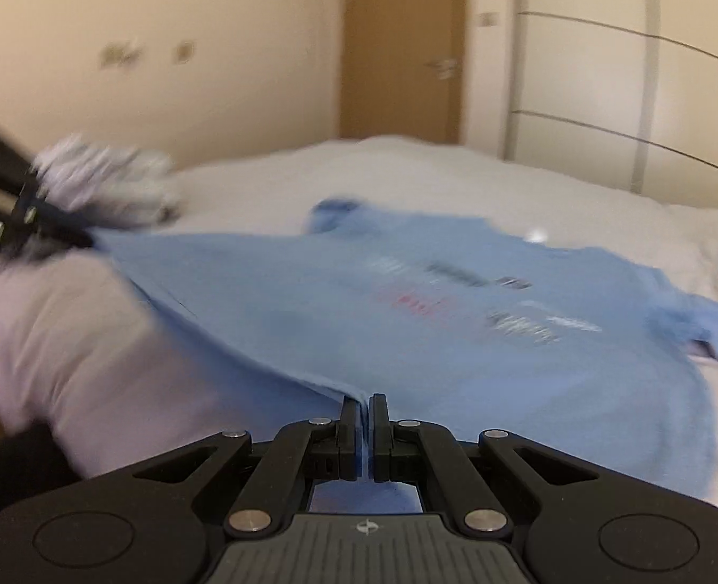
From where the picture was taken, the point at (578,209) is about 0.70 metres away.
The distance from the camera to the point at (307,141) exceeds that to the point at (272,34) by 0.59 metres.
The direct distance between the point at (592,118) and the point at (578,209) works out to 1.55 metres.
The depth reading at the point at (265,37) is 1.90 metres.
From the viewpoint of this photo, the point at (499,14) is 1.77 metres away.
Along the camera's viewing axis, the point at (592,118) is 1.74 metres out.
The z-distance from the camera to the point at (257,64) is 1.94 metres.
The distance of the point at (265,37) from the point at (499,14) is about 1.34 metres.
